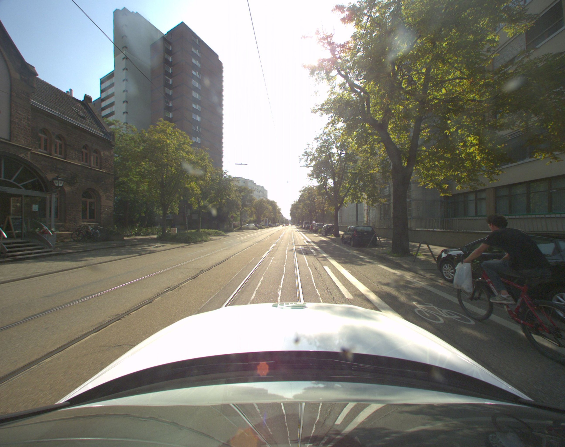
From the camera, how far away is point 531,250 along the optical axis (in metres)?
2.58

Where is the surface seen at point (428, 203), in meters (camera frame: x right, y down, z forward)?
(16.90, -2.20, 25.21)

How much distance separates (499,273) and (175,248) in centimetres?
1628

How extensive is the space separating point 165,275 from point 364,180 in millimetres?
19389

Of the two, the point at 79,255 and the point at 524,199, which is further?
the point at 524,199

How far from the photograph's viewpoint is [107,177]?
1710 centimetres

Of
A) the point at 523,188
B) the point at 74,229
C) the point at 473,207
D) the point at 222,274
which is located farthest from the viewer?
the point at 473,207

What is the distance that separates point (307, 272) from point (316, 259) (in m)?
2.27

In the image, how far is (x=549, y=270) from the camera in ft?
8.01

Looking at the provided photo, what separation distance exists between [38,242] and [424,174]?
20.9 meters

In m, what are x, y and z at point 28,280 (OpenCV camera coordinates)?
(-7.93, 1.77, 6.51)

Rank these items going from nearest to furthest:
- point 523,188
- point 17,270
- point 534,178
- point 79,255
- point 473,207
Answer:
point 17,270, point 79,255, point 534,178, point 523,188, point 473,207

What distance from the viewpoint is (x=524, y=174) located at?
16.4 meters

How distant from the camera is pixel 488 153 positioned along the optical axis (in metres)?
7.96

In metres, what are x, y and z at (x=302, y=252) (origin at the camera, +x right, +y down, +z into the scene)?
(0.87, 1.62, 11.42)

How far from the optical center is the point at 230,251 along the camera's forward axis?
40.3 ft

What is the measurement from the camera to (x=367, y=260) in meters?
9.05

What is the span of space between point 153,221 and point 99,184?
72.4 feet

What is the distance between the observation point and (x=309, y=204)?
44.4m

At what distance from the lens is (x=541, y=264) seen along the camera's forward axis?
249cm

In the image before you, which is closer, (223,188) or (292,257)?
(292,257)

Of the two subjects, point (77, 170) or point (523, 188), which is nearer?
point (77, 170)

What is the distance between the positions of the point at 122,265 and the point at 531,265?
1119cm
